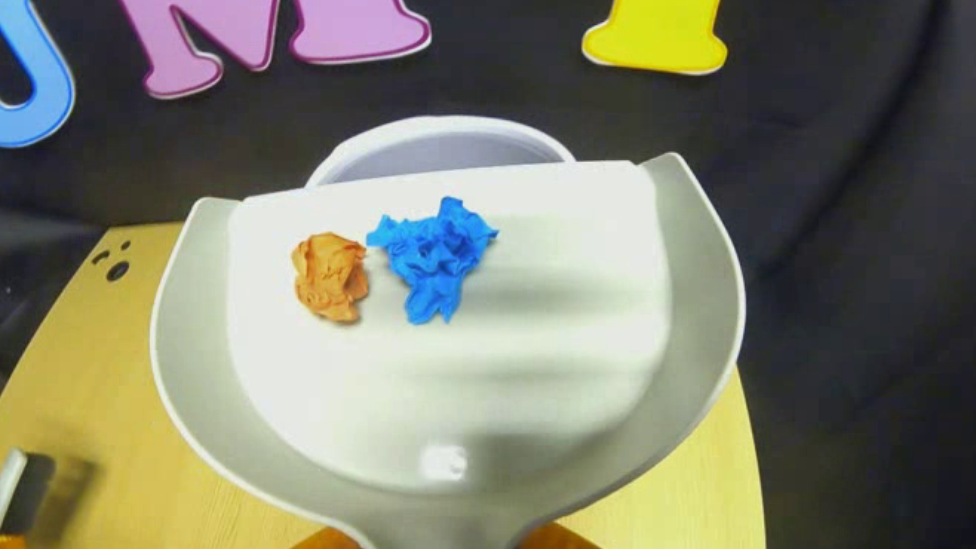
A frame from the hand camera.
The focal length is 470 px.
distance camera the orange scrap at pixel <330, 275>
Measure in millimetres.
165 mm
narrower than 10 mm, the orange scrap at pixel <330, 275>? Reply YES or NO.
NO
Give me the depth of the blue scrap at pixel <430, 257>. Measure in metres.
0.168 m
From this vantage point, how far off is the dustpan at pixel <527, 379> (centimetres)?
15.4 cm
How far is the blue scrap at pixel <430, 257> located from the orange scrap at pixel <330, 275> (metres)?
0.037 m
